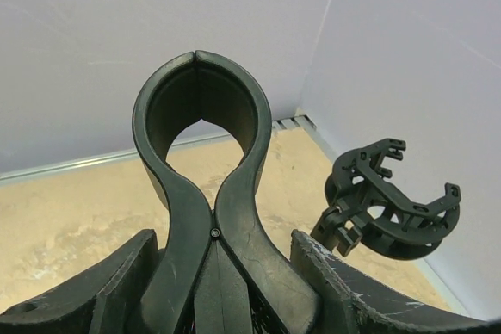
how far from the empty stand clip at 197,112 are the gripper tips right now
Use cm. Format: JSON -> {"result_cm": 5.9}
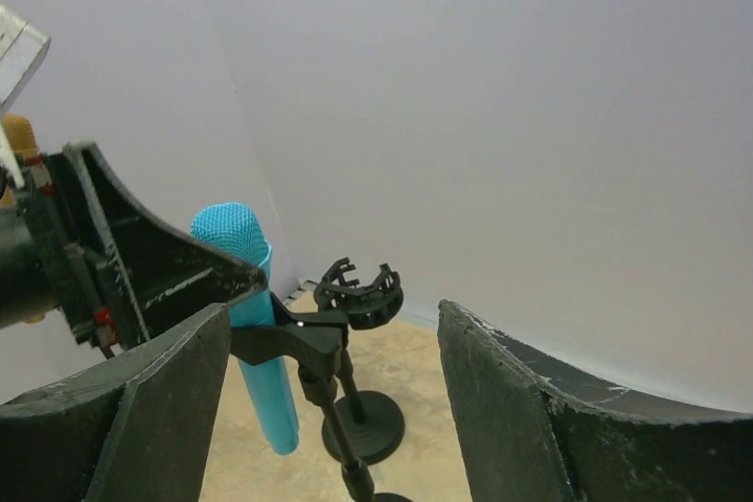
how far from the clip at 301,335 are the gripper tips right now
Use cm. Format: JSON -> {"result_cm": 15.7}
